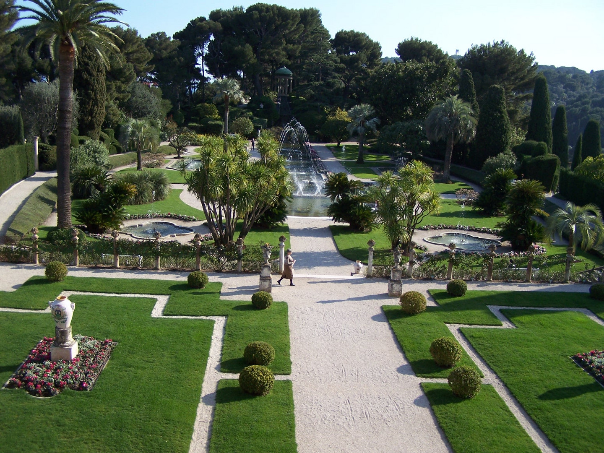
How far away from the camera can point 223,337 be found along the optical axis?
15461 mm

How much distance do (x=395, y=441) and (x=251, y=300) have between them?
791 centimetres

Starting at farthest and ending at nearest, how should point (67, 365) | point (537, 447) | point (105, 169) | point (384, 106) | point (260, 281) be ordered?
point (384, 106)
point (105, 169)
point (260, 281)
point (67, 365)
point (537, 447)

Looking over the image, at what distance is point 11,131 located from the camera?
130 ft

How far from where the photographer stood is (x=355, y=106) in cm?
5597

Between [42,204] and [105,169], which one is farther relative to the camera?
[105,169]

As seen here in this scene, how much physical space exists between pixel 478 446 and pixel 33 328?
1231cm

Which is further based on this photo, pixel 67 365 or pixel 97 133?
pixel 97 133

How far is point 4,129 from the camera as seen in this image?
39500 millimetres

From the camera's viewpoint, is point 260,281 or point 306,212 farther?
point 306,212

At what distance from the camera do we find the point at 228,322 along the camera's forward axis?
16375 mm

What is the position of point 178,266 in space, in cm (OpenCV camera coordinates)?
(-501, 161, 2112)

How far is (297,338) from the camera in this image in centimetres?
1559

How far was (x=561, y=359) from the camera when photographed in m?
14.8

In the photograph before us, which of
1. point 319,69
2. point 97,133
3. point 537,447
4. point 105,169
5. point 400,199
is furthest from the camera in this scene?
point 319,69

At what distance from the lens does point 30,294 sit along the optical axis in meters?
17.6

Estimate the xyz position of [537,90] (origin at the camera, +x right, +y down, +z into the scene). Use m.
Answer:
(22.31, -12.91, 49.25)

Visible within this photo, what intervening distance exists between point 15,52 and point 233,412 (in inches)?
1803

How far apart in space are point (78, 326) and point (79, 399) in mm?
3924

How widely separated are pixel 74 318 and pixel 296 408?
7918 millimetres

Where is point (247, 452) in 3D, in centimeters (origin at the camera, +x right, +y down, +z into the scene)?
(-108, 451, 1036)

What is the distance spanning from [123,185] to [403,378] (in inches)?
750

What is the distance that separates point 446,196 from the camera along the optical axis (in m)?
40.7
